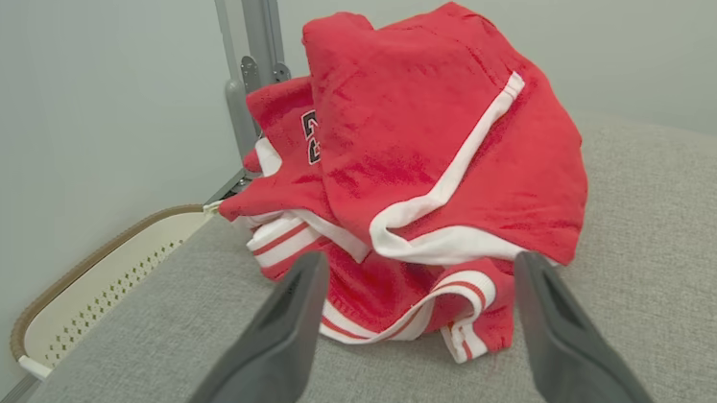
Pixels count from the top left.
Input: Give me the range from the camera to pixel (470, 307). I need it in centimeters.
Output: 19.5 centimeters
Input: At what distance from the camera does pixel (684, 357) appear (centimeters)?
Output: 21.4 centimeters
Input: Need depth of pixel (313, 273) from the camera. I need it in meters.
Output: 0.096 meters
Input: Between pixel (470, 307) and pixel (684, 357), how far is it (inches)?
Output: 4.8 inches
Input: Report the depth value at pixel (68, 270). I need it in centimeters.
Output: 61.6 centimeters
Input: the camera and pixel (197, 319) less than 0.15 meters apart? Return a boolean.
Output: false
